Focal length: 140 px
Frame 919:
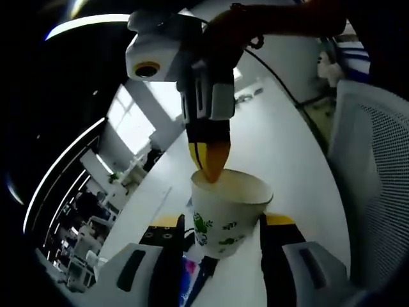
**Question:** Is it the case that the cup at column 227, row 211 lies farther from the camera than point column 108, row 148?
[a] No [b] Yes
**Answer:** a

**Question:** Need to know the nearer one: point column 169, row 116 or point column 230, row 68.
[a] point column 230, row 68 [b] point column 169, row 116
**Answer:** a

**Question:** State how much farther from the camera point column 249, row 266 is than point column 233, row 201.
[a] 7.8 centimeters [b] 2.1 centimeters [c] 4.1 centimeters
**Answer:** a

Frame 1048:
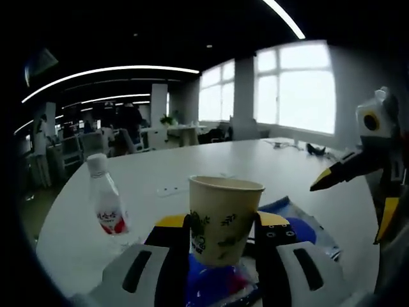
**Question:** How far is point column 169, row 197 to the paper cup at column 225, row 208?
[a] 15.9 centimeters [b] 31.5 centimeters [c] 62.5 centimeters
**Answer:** b

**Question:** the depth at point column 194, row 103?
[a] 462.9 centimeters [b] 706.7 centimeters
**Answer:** a

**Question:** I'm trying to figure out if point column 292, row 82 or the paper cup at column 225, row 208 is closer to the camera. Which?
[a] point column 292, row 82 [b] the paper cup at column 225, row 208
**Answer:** b

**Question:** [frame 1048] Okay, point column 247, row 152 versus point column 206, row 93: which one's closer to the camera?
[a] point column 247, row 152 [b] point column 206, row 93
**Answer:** a

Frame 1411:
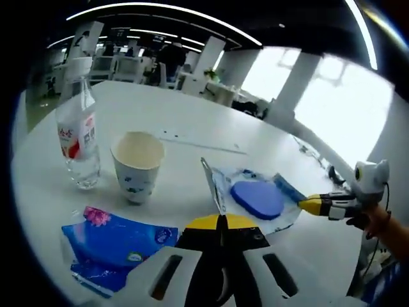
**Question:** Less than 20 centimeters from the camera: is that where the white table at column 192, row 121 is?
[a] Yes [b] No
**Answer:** b

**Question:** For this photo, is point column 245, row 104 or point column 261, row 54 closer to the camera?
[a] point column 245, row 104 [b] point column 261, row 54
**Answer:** a

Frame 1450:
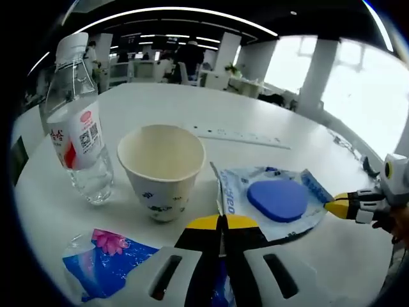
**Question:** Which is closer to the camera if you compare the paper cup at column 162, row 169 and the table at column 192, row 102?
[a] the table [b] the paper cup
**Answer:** b

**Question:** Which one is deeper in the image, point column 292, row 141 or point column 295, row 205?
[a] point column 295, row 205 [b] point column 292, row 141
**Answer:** b

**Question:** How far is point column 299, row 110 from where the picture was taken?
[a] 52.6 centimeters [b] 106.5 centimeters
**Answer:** b

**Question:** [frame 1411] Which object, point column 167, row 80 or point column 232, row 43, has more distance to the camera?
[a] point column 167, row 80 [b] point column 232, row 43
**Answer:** b

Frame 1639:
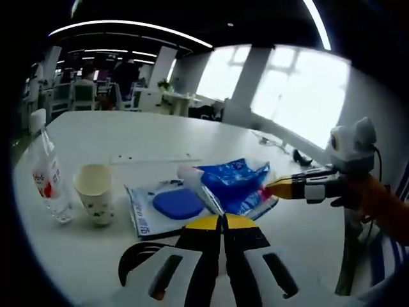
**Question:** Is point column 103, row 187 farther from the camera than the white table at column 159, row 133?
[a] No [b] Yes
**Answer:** a

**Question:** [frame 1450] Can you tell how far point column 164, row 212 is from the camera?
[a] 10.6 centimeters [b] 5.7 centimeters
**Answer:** a

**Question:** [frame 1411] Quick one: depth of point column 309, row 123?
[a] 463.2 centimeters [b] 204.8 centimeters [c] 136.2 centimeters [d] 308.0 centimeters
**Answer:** b

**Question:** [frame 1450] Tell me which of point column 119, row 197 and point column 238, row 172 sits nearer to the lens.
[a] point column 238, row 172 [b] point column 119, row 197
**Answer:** b

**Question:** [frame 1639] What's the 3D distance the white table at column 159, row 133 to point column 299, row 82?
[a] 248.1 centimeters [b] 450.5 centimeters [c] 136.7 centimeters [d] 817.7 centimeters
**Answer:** a

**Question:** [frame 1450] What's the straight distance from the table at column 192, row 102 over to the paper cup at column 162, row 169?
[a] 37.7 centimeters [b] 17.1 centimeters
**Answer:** a

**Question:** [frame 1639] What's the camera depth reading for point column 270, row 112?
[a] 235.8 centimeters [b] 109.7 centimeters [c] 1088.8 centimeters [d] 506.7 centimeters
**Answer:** a

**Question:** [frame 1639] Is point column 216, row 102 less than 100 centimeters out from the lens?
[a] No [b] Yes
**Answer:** a

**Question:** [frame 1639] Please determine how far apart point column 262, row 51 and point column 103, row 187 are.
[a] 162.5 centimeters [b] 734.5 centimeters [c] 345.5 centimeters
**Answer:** c

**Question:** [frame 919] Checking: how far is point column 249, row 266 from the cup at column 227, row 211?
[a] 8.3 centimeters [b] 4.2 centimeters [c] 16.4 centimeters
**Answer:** c

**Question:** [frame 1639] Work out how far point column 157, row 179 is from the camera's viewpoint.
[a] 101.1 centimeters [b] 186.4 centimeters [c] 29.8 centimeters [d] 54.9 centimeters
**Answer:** c

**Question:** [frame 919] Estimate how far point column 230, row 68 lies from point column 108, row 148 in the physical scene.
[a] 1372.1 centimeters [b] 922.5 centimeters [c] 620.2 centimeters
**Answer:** c

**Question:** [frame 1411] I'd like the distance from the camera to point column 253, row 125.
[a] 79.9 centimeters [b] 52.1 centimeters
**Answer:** a

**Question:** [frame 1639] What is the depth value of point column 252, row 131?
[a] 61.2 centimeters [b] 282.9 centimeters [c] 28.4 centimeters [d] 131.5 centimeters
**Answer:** d

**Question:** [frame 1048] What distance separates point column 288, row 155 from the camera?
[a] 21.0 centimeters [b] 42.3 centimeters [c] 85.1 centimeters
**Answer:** c

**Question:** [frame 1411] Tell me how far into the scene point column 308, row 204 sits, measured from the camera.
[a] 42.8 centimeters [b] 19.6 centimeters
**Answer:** b

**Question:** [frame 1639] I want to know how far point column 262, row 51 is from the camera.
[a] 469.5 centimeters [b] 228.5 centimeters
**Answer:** b

